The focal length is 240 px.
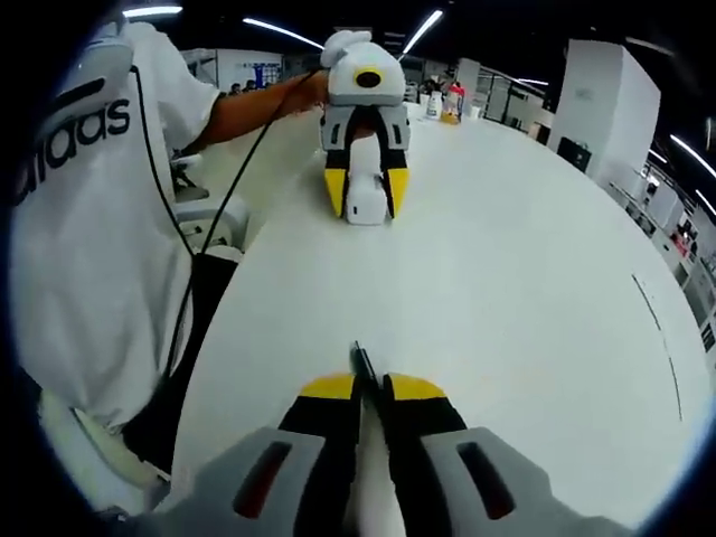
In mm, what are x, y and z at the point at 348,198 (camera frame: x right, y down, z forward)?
(-21, -69, 210)

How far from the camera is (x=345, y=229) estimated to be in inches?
8.66

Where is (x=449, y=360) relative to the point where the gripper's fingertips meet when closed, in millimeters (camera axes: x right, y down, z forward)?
(37, 0, 9)

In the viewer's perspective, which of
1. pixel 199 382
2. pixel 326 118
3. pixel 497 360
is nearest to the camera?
pixel 199 382

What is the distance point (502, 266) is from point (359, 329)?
14.9cm

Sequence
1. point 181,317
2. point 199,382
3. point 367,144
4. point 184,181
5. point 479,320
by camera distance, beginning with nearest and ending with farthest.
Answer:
1. point 199,382
2. point 479,320
3. point 181,317
4. point 367,144
5. point 184,181

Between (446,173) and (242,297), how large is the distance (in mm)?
342

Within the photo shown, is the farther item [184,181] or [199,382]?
[184,181]

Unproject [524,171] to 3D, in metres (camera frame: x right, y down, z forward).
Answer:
(0.377, -0.252, 0.458)

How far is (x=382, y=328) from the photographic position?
151 millimetres

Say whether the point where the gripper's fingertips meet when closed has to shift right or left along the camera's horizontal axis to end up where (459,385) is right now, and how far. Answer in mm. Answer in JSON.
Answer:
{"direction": "right", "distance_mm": 42}

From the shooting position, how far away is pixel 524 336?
150 mm

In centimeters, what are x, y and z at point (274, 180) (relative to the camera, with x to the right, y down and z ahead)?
(-85.6, -81.7, 184.8)

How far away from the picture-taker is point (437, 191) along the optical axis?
0.295 meters

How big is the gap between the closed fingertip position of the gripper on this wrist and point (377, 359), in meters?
0.012

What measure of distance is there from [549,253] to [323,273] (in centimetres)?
25.9

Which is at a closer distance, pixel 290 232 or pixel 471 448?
pixel 471 448

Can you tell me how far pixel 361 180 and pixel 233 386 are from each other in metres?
0.205

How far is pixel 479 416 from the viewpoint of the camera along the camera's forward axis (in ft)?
0.362

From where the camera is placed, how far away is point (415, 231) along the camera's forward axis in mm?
227

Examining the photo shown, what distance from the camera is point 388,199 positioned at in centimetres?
22.9

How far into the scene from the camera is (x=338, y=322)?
0.496ft

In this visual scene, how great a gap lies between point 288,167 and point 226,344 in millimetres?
2333

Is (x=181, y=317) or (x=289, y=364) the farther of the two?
(x=181, y=317)

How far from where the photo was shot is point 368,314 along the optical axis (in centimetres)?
15.8

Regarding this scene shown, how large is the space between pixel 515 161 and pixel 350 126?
533mm

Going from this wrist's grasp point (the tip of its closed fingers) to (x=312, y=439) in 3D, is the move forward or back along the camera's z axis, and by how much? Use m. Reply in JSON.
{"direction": "back", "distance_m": 0.072}
